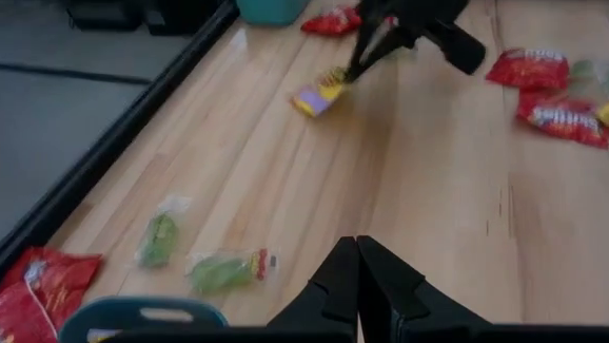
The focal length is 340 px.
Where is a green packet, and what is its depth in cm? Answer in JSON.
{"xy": [161, 232], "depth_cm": 28.6}
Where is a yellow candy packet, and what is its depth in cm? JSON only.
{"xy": [315, 96], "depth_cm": 39.0}
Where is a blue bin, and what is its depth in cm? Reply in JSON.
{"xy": [112, 315], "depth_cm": 19.7}
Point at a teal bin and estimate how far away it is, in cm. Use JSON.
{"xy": [276, 17], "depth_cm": 49.7}
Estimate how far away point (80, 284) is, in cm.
26.5
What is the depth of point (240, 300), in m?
0.25
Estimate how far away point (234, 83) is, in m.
0.43
